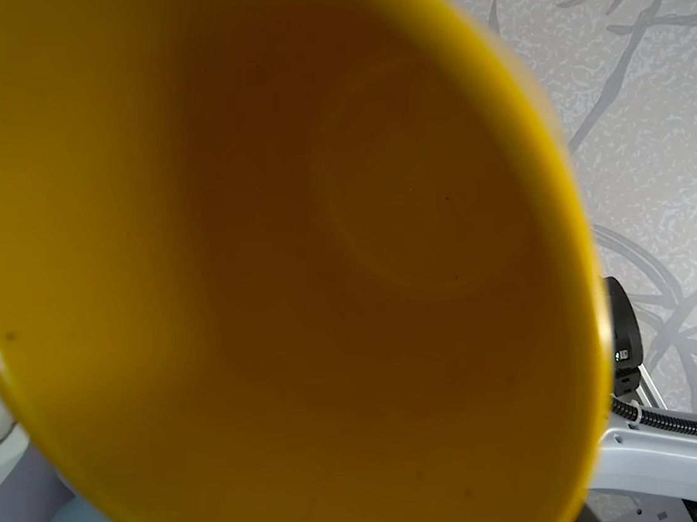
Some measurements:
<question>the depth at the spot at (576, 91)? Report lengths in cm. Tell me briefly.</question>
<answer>Approximately 65.2 cm.</answer>
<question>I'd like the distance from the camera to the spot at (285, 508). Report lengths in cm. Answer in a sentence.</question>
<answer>It's about 7.0 cm away.</answer>
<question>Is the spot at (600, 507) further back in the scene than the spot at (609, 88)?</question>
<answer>Nope</answer>
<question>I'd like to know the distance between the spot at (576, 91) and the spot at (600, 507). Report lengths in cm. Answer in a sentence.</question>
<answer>I'd say 58.4 cm.</answer>
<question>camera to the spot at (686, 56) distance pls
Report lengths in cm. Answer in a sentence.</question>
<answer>The camera is 57.6 cm from the spot at (686, 56).</answer>
